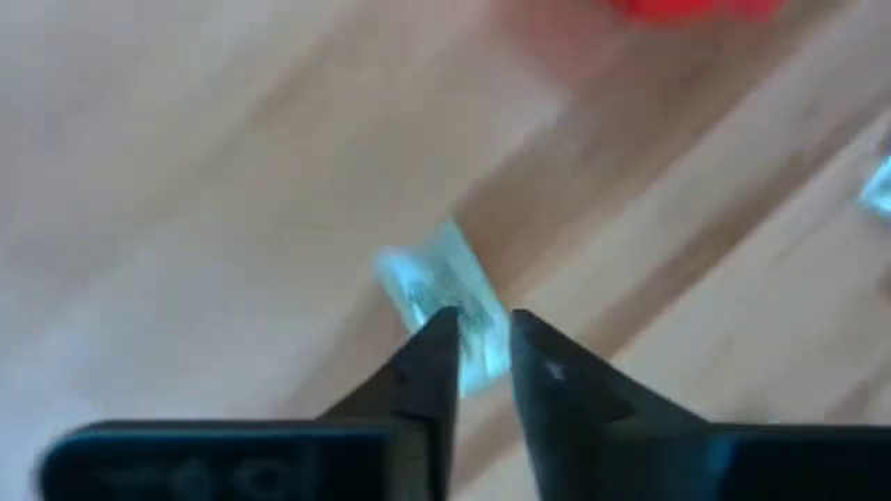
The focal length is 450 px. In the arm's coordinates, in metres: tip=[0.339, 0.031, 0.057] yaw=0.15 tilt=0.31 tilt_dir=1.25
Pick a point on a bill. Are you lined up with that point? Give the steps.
Bill: pixel (446, 295)
Where the gripper would land: (455, 296)
Error right in the image ≈ -0.004 m
Error up in the image ≈ 0.001 m
Image right, in the arm's axes = (cos(yaw), sin(yaw)) = (cos(0.15), sin(0.15)) = (0.989, 0.149)
Image up, in the arm's axes = (-sin(yaw), cos(yaw)) = (-0.149, 0.989)
Move = error right × image right + error up × image up = -0.004 × (0.989, 0.149) + 0.001 × (-0.149, 0.989) = (-0.004, 0.000) m
New position = tip + move = (0.339, 0.031) + (-0.004, 0.000) = (0.335, 0.031) m
Distance to move = √((-0.004)² + 0.000²) = 0.004 m
Lined up (within 0.02 m)? 0.004 < 0.02, so yes
